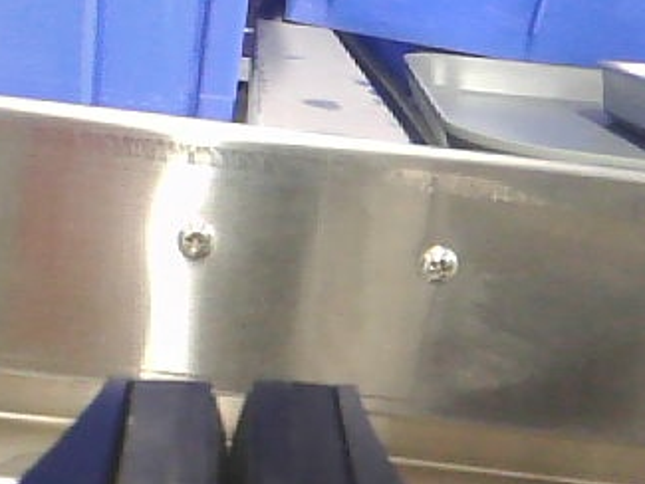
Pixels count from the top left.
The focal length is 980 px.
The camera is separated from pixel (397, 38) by 19.9 inches.
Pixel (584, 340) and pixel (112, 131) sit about 4.7 inches from each other.
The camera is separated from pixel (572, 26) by 20.2 inches.
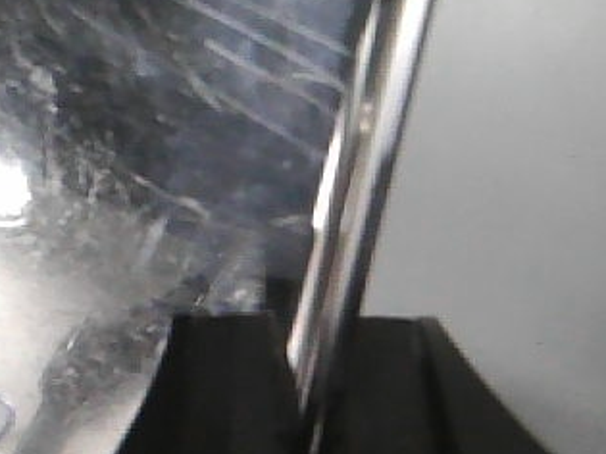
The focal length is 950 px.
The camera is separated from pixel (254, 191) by 5.8 inches.
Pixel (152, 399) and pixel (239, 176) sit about 2.2 inches from each other.
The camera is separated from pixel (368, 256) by 5.5 inches.
